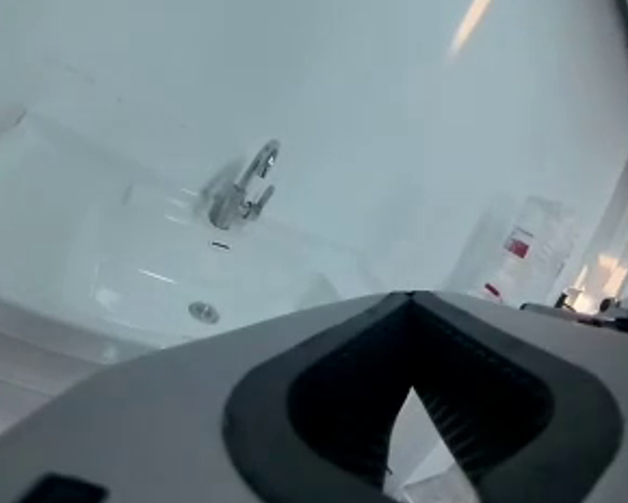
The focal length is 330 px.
**Question:** Checking: how far is point (215, 185) from my camera right now? Roughly is fine.
**Answer:** 863 mm.

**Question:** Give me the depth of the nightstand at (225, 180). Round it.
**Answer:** No nightstand visible.

